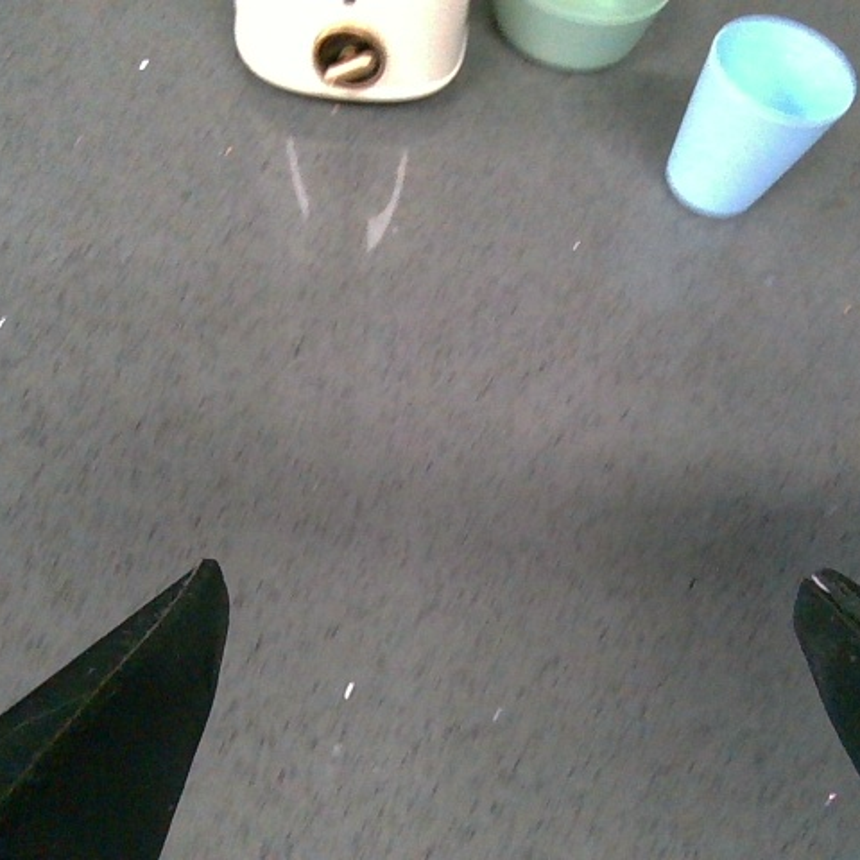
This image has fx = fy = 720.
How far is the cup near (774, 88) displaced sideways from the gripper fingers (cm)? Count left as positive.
-18
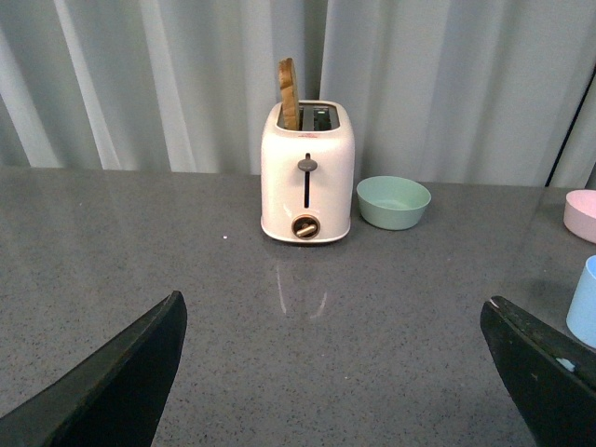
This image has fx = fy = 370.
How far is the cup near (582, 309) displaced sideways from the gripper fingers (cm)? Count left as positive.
-30
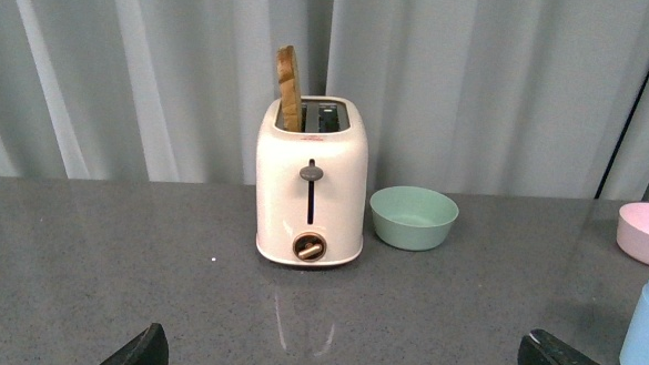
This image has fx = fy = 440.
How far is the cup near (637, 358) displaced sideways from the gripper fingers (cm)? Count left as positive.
-30
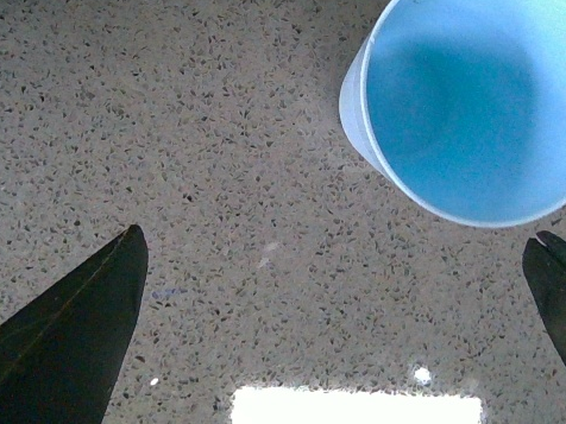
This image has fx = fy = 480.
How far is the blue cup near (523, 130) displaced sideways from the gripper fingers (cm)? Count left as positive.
-7
